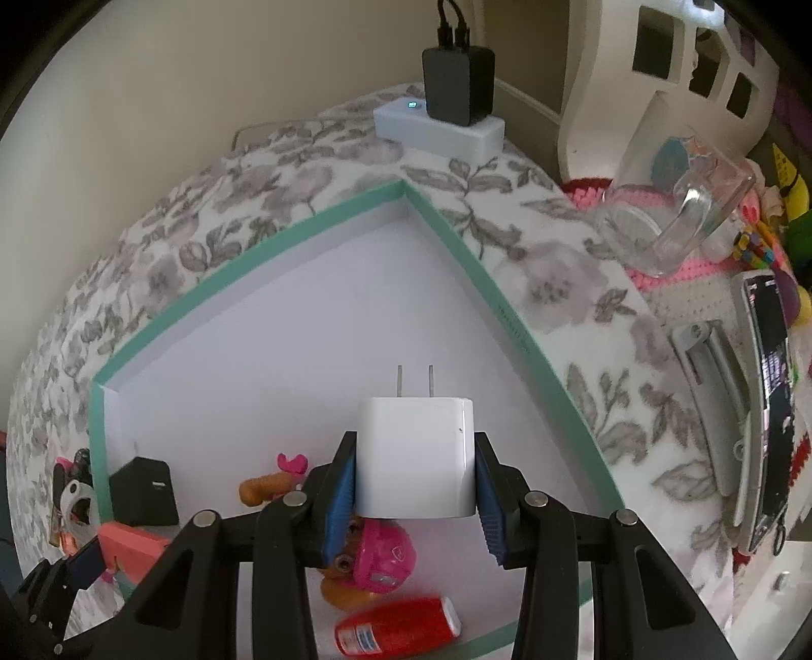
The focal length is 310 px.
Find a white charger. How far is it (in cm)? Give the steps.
Pixel: (415, 443)
Edge pixels: (357, 442), (473, 442)
Apparent size = 473 - 357 = 116 px
True size ≈ 3.9 cm
Depth = focal length * true size / apparent size = 310 * 3.9 / 116 = 10.4 cm
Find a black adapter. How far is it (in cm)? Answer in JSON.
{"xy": [466, 97], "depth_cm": 16.4}
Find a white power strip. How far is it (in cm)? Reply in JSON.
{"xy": [404, 120], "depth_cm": 21.1}
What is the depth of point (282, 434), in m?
0.149
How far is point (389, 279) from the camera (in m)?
0.174
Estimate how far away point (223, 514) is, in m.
0.135
